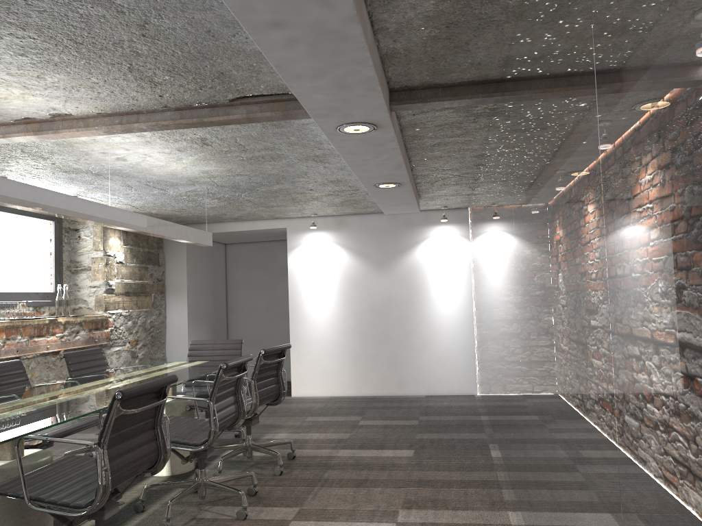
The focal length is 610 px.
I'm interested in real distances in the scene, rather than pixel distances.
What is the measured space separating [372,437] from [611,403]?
4016 mm

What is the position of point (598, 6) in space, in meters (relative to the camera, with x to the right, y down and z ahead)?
(0.46, -0.48, 1.13)

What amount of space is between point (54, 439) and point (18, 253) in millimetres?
3903

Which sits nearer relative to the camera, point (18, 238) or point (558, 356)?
point (558, 356)

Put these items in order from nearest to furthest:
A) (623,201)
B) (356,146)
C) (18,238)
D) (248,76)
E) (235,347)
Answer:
(623,201)
(248,76)
(356,146)
(235,347)
(18,238)

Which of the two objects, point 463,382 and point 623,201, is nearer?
point 623,201

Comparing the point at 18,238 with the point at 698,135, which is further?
the point at 18,238

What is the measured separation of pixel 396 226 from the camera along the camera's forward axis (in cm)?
717

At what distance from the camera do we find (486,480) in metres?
3.74

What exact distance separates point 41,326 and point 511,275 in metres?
4.17

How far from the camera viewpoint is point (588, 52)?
3.97 ft

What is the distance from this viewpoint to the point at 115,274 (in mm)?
6439

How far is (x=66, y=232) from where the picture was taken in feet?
20.5

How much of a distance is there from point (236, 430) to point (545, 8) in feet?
13.2

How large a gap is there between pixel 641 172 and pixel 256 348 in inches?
321

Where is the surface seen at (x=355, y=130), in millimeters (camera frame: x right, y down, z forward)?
(23, -676, 3099)

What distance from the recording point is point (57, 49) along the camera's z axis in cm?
235

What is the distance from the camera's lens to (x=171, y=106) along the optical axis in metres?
3.07

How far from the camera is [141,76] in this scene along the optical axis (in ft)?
8.72

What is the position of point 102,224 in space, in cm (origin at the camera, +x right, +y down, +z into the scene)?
(-145, -22, 355)

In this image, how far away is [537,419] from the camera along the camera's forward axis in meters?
2.17

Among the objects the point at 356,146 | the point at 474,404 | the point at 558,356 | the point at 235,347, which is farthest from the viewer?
the point at 474,404

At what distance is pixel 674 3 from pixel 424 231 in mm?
6364
